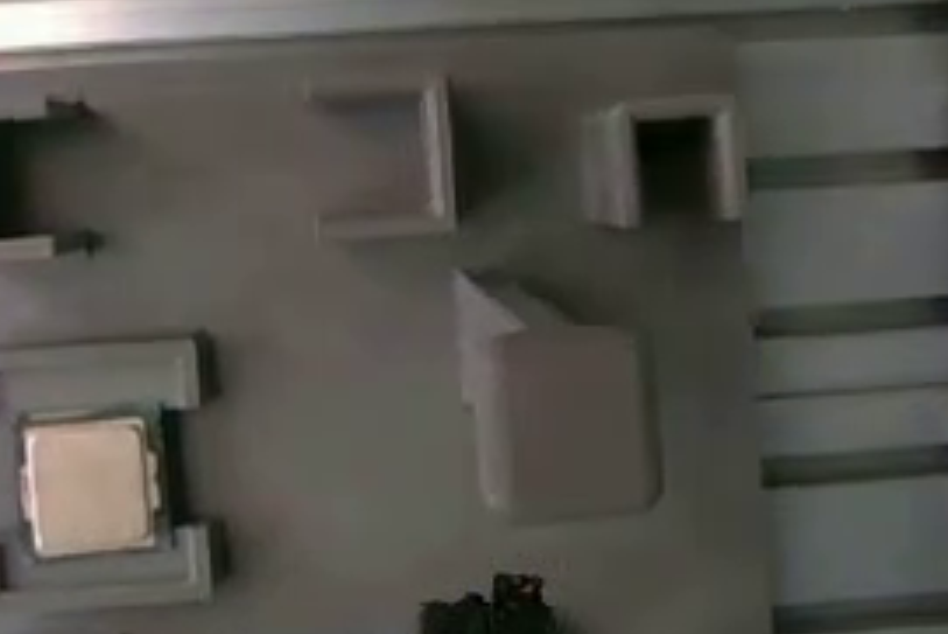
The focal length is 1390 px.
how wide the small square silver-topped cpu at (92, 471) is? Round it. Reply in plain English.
For the small square silver-topped cpu at (92, 471), the width is 3 cm.

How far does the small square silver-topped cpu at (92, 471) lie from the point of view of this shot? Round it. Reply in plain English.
Seen from the camera, the small square silver-topped cpu at (92, 471) lies at a depth of 34 cm.

